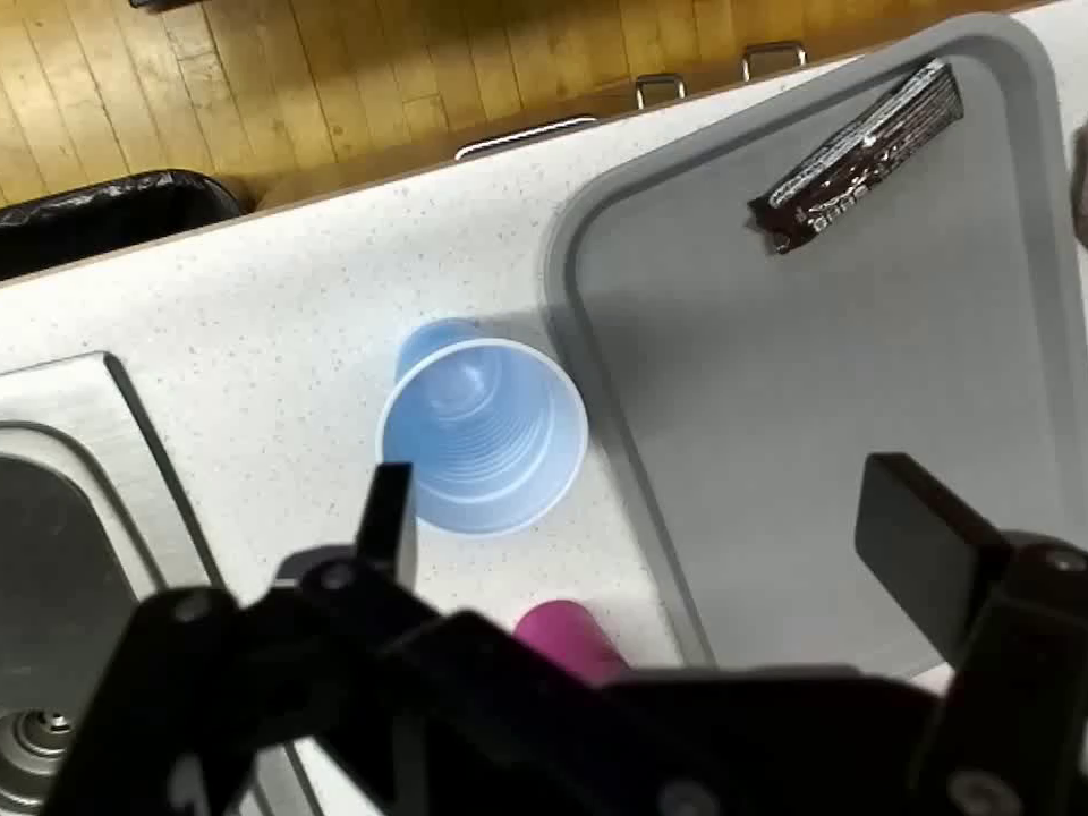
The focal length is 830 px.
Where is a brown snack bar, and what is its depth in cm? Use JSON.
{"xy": [875, 143], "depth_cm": 43.8}
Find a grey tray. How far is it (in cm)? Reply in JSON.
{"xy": [770, 364], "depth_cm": 49.8}
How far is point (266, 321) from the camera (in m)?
0.440
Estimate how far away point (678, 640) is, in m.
0.558
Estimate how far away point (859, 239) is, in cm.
48.2
